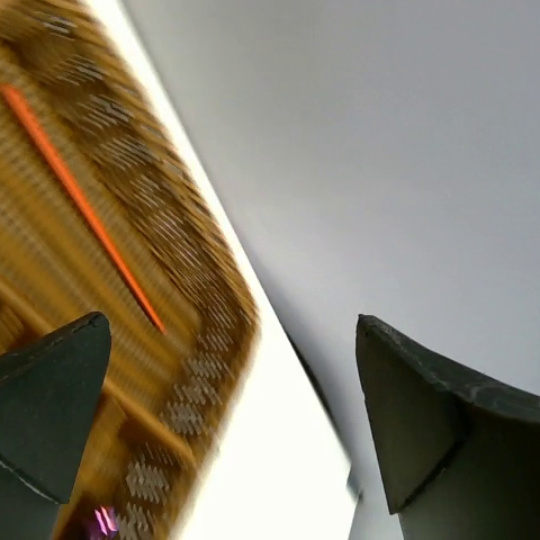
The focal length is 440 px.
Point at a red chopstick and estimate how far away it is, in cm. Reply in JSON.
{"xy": [14, 98], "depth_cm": 23.7}
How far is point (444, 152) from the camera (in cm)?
30.9
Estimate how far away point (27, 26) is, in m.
0.21
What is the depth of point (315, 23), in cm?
27.8
